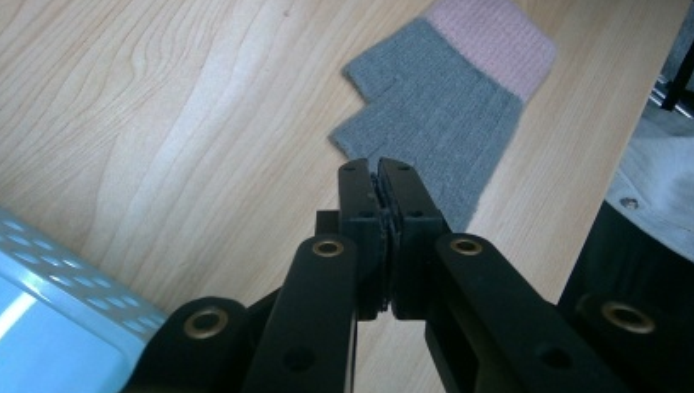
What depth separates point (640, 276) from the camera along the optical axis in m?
0.24

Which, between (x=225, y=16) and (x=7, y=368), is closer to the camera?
(x=7, y=368)

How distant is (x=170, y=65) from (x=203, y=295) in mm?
128

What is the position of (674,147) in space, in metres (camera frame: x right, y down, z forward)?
(0.230, -0.035, 0.257)

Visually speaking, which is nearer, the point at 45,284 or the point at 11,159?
the point at 45,284

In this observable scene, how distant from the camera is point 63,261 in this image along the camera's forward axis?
0.15 m

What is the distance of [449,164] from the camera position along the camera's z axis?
8.68 inches

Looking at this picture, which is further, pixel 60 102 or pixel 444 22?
pixel 444 22

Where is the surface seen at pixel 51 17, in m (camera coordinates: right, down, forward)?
(-0.163, -0.098, 0.201)

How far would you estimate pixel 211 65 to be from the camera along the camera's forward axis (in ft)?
0.69

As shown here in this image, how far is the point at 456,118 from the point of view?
0.749ft

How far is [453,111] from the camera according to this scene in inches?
9.00

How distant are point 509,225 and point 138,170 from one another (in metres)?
0.21

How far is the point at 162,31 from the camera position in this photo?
0.689 feet

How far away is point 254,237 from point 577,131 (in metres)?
0.22

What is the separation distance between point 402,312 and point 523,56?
9.05 inches

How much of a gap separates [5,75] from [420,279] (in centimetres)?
23.6

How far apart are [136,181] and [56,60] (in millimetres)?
81

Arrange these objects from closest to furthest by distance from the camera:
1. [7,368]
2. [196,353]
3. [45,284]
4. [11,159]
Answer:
[196,353] → [45,284] → [7,368] → [11,159]

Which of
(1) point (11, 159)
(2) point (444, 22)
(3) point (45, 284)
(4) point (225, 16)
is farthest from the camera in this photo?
(2) point (444, 22)

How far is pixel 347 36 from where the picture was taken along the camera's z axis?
0.754ft

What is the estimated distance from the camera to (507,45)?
0.25 metres

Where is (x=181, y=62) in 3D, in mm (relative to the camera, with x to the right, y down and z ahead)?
(-94, -76, 208)
